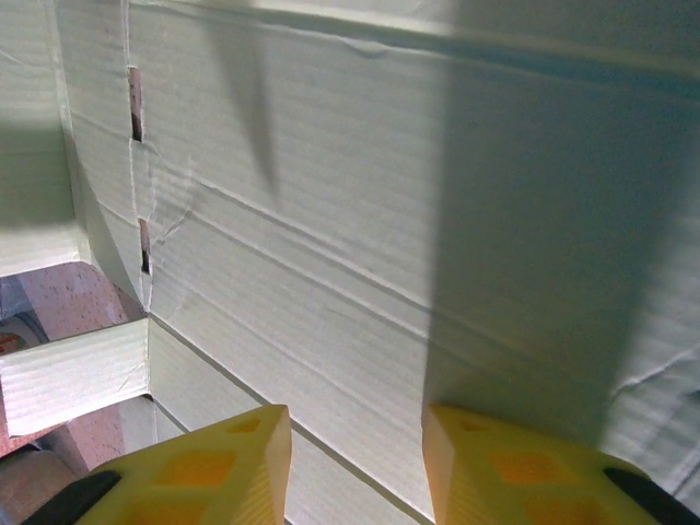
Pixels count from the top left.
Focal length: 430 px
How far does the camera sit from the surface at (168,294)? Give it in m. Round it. 0.14
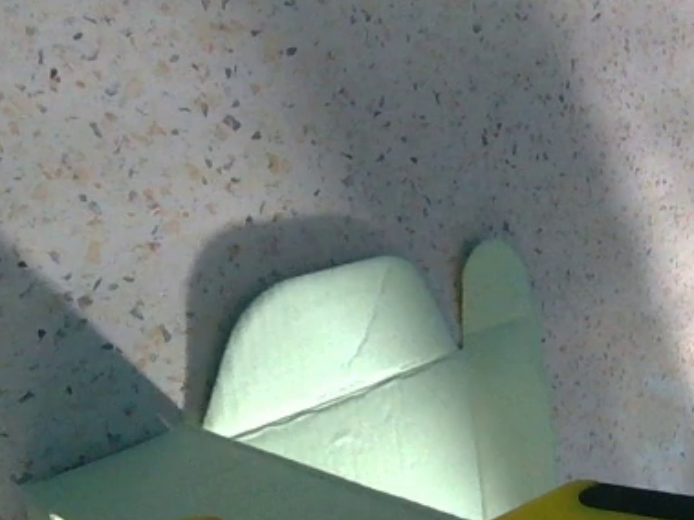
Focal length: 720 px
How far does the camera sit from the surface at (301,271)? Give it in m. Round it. 0.20
